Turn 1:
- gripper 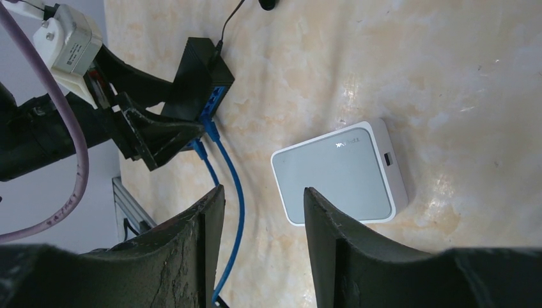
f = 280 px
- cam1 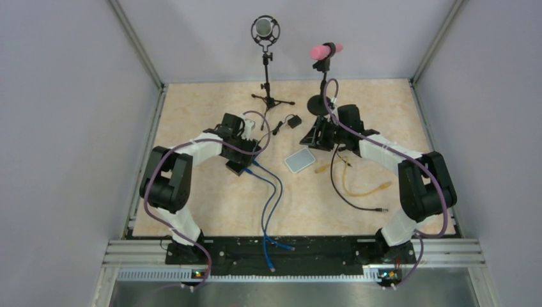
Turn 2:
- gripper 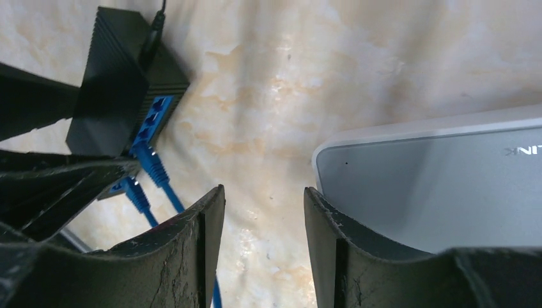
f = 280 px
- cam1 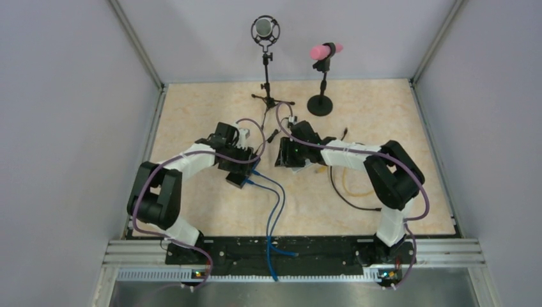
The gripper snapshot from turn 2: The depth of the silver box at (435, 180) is 108 mm.
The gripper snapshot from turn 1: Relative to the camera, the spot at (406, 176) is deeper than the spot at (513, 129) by 45 mm.
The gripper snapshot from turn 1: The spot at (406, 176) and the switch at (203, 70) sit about 223 mm from each other.
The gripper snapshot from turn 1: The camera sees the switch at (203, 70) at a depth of 295 mm.
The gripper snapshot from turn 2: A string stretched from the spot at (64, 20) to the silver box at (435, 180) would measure 307 mm.
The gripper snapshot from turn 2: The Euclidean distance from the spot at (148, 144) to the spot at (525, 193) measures 209 mm.
